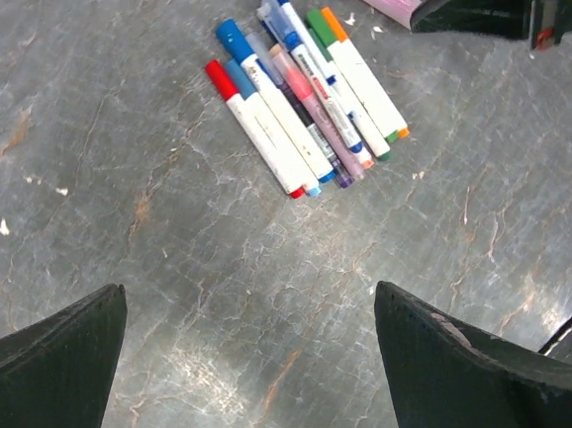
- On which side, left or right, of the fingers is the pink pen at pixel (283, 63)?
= right
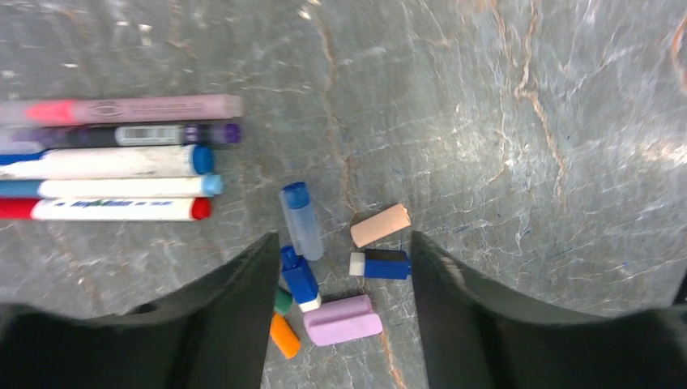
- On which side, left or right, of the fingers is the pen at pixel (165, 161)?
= left
